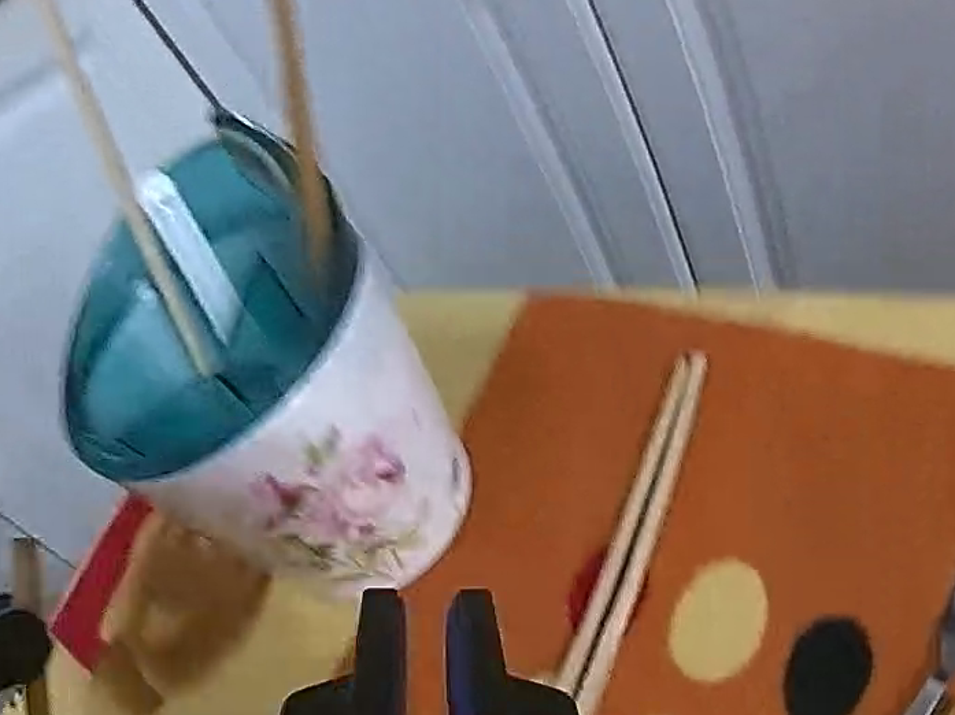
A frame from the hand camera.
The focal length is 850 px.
The length of the cup is about 17 cm.
A grasp on the cup requires a jaw opening of about 10 cm.
Along the camera's viewing axis, the cup is 25 cm out.
